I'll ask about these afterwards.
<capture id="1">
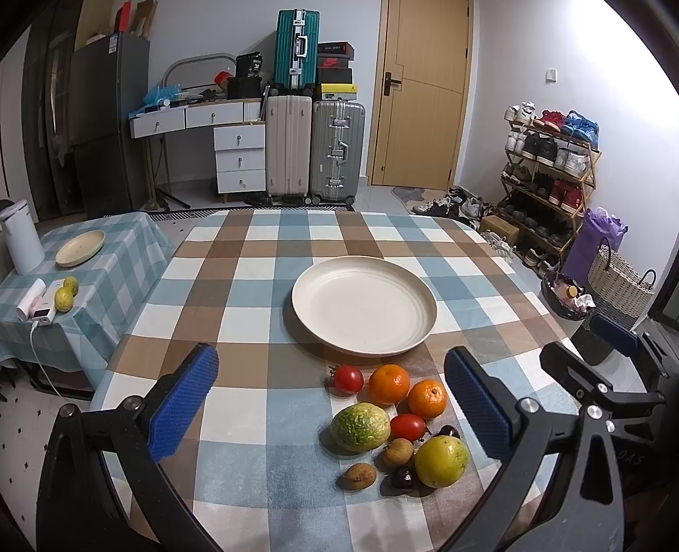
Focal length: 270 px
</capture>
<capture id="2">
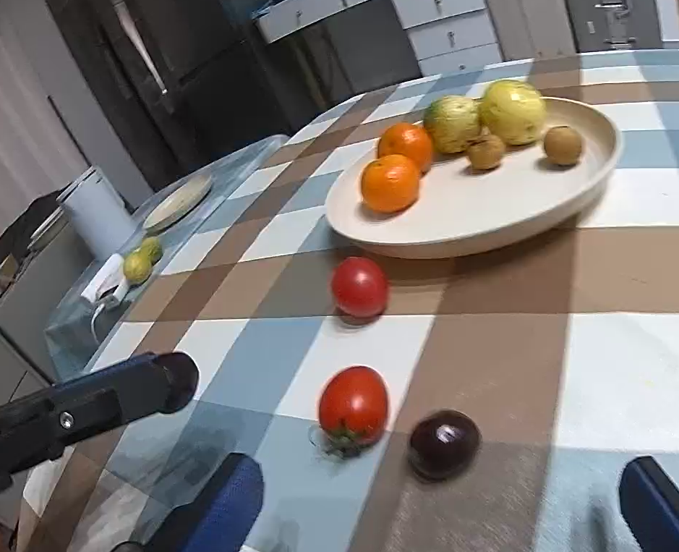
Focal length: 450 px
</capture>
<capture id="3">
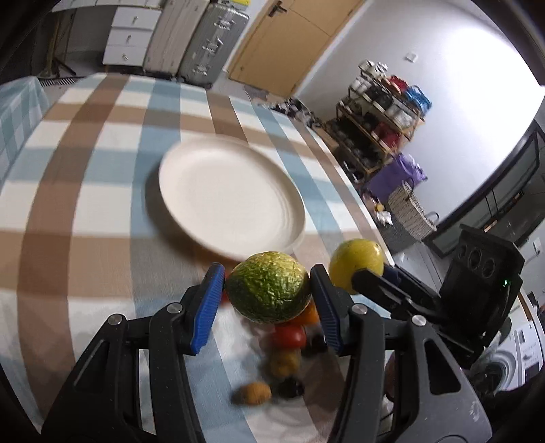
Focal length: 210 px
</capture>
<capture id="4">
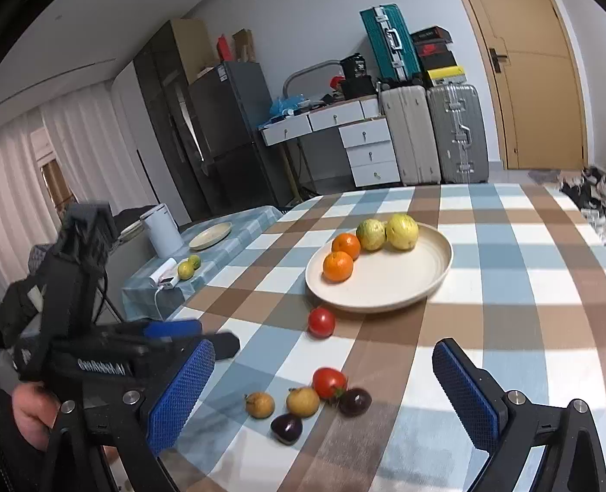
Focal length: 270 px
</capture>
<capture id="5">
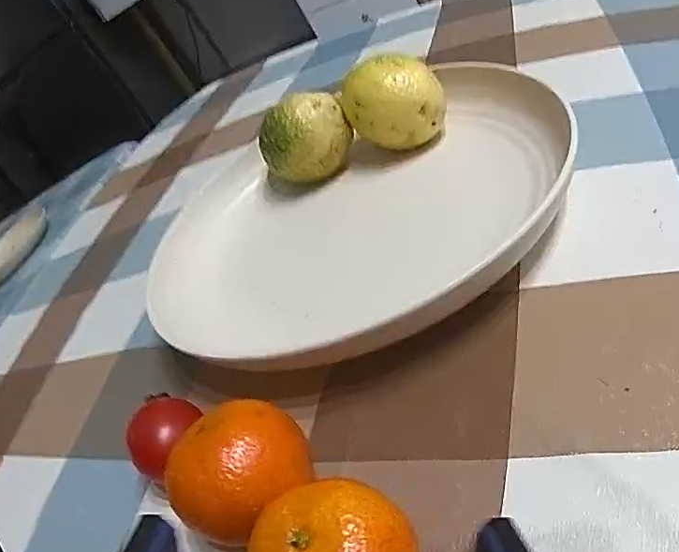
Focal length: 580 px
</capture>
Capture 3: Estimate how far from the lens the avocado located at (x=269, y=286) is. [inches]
4.2 inches

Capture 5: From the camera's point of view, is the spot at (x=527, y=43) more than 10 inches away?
yep

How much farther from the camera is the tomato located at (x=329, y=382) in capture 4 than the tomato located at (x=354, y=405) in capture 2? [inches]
1.3 inches

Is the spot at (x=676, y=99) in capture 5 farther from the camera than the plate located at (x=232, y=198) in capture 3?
nope

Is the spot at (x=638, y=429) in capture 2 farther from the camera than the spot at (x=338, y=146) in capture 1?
nope

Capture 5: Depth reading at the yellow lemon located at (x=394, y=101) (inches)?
10.1 inches

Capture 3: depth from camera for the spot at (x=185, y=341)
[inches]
2.4 inches

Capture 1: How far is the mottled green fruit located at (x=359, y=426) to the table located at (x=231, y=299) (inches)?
11.2 inches

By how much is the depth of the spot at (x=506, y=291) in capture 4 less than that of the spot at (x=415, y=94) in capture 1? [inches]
73.8 inches

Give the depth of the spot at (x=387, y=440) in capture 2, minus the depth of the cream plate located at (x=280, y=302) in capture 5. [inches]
-2.7 inches

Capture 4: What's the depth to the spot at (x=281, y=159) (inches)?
92.8 inches

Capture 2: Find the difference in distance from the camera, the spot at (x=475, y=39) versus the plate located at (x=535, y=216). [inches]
56.0 inches

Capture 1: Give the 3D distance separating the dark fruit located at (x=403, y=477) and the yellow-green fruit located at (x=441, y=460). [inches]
1.6 inches

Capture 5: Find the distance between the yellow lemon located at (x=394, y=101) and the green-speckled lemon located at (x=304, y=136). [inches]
1.9 inches

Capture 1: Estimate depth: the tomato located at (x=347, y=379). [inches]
11.3 inches

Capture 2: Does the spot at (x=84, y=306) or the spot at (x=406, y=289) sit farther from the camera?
the spot at (x=84, y=306)

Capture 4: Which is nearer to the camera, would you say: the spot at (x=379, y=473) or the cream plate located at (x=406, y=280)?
the spot at (x=379, y=473)

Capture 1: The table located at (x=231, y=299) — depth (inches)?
16.1 inches

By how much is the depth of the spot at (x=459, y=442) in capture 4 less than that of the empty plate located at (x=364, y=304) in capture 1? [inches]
11.7 inches

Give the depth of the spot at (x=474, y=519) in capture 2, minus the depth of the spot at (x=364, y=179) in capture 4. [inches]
-74.3 inches

